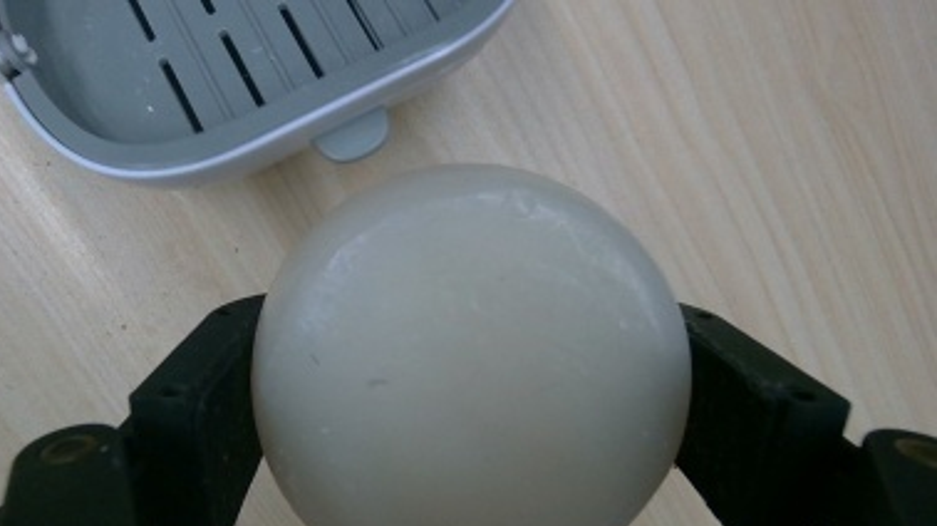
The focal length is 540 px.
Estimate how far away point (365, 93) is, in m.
0.12
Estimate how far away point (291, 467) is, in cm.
7.0
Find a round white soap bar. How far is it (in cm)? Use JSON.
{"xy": [472, 348], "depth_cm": 6.5}
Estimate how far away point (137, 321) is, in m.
0.17
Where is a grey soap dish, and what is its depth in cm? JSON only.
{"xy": [177, 93], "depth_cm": 13.6}
